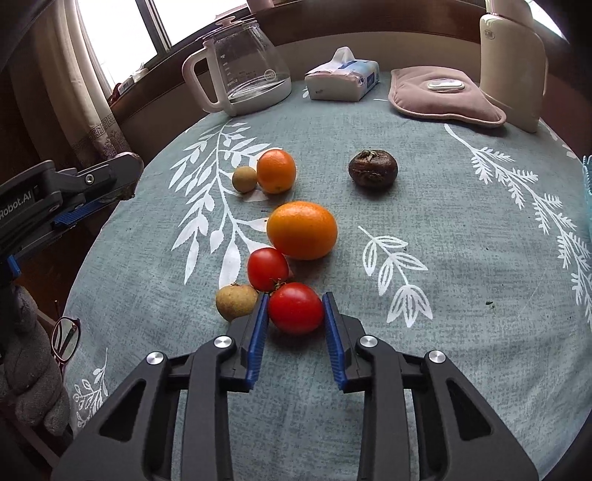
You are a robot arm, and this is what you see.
the large round orange at x=301, y=229 physical width ... 44mm
the small tan longan at x=244, y=178 or the soft tissue pack at x=342, y=80 nearer camera ... the small tan longan
the smaller orange at x=276, y=171 distance from viewpoint ... 181mm
the green leaf-print tablecloth at x=462, y=229 camera distance ... 128mm
lens-to-large round orange at x=301, y=229 distance ... 131mm
